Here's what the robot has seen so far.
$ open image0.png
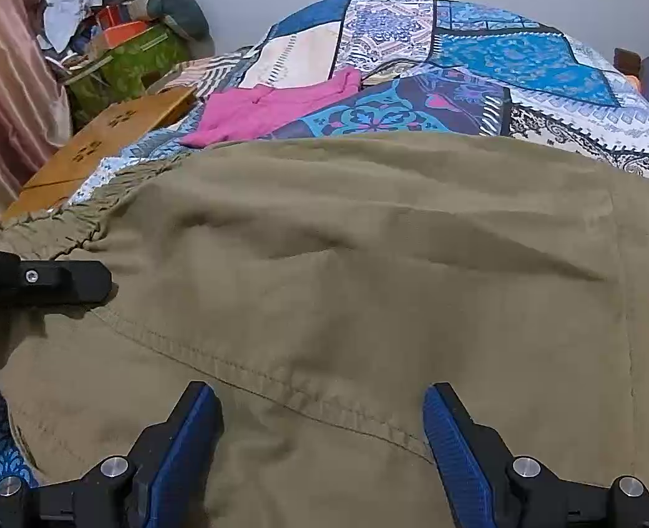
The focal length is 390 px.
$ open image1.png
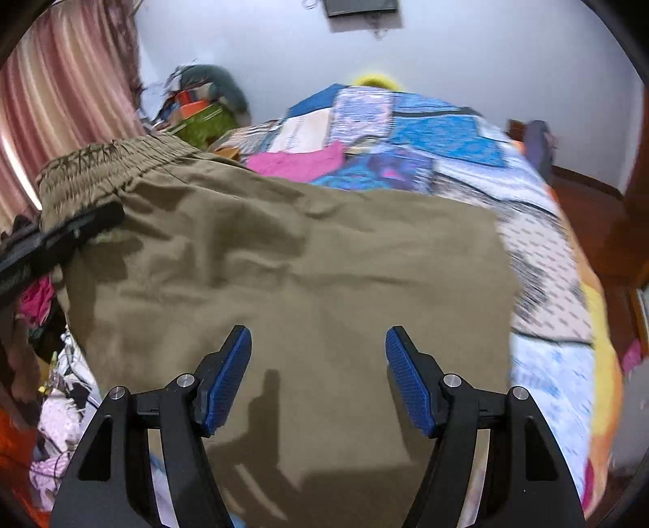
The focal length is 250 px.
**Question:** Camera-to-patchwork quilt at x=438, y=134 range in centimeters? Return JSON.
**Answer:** {"answer_cm": 43.6}

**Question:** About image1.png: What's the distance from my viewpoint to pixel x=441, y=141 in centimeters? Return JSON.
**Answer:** {"answer_cm": 41.1}

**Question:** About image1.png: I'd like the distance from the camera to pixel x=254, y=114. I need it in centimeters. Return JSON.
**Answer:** {"answer_cm": 151.8}

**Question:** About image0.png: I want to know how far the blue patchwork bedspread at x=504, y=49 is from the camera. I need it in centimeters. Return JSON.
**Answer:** {"answer_cm": 46.2}

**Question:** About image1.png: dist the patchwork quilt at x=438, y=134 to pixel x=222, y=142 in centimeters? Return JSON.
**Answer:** {"answer_cm": 94.0}

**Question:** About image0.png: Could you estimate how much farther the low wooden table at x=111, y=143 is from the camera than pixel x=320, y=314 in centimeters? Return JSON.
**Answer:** {"answer_cm": 55.1}

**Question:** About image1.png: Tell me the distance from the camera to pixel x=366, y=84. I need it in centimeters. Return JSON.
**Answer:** {"answer_cm": 117.6}

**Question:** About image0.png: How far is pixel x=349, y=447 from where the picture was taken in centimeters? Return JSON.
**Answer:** {"answer_cm": 10.2}

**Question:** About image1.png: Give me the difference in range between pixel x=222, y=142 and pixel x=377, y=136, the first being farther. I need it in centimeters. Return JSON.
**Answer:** {"answer_cm": 50.2}

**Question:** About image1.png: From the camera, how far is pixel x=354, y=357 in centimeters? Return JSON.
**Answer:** {"answer_cm": 15.2}

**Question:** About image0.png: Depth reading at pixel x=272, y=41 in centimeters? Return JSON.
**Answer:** {"answer_cm": 68.2}

